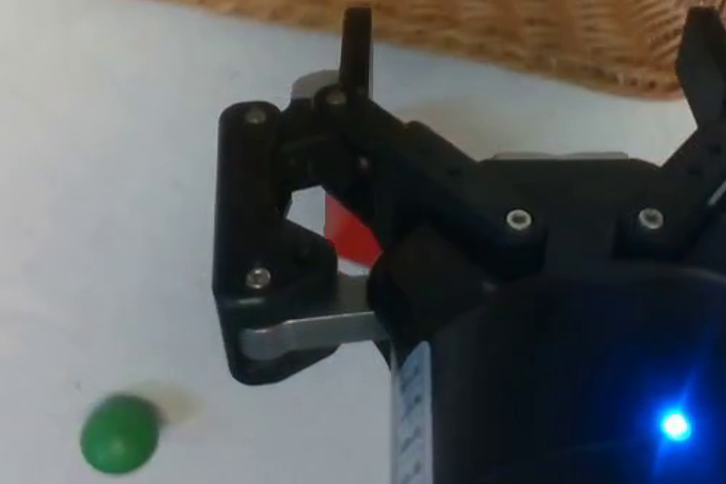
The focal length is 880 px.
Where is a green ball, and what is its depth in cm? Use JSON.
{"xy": [121, 429], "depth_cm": 50.6}
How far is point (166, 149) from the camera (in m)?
0.426
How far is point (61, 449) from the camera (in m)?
0.560
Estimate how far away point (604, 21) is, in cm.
35.0
